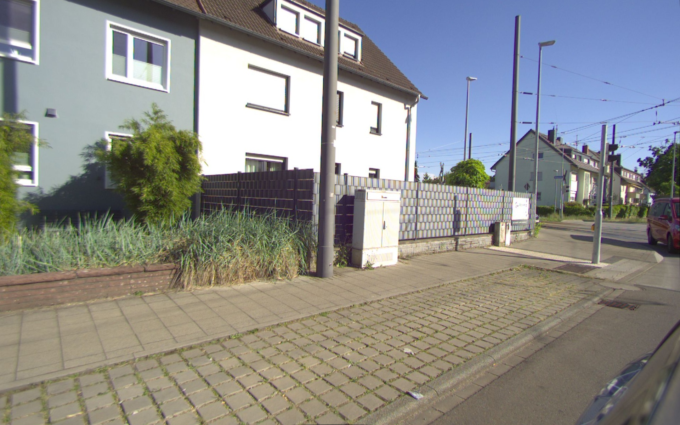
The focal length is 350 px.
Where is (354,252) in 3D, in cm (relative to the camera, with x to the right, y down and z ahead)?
(40, 88, 731)

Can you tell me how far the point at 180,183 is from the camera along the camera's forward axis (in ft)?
28.5

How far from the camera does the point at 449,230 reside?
10.0 metres

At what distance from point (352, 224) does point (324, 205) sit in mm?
1412

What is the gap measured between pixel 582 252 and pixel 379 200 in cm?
765

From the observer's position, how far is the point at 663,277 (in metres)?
7.69

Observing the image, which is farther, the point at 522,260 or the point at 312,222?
the point at 522,260

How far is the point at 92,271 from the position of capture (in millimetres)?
4495

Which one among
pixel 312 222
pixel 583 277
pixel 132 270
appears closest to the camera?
pixel 132 270

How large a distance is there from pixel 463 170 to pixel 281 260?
45.7 ft

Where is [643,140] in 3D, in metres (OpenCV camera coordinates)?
(20.65, -4.38, 23.57)

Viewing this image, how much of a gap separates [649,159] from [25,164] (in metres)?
74.3

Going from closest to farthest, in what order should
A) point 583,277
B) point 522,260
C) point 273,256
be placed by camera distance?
point 273,256, point 583,277, point 522,260

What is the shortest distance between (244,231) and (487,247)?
8.17 metres

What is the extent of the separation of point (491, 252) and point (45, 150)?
1196cm

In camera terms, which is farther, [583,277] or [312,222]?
[583,277]

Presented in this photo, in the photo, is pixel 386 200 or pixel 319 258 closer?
pixel 319 258

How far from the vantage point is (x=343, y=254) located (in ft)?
23.8

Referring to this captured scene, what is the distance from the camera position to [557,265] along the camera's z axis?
855 cm

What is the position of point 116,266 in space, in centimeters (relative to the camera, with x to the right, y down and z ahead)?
(-304, 77, 488)

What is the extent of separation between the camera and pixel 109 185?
26.8 feet

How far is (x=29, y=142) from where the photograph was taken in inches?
285

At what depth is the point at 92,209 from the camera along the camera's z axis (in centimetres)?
927
